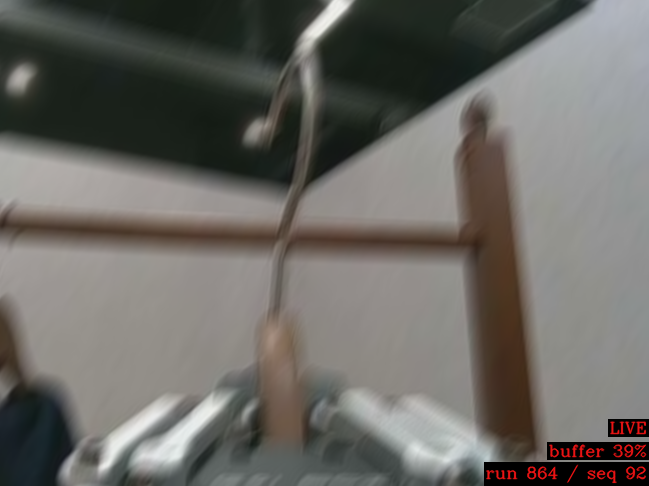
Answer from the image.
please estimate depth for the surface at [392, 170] The depth is 2.11 m.
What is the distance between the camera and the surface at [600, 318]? Looks like 1.38 m.
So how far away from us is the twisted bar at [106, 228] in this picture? It's 0.52 m away.
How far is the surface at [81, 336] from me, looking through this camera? 2.10 m.
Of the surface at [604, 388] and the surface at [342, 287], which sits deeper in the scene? the surface at [342, 287]
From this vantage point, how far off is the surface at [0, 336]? Around 0.51 m.
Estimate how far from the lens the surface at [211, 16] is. The depth is 4.74 m.
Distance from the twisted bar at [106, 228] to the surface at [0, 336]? 0.13 m
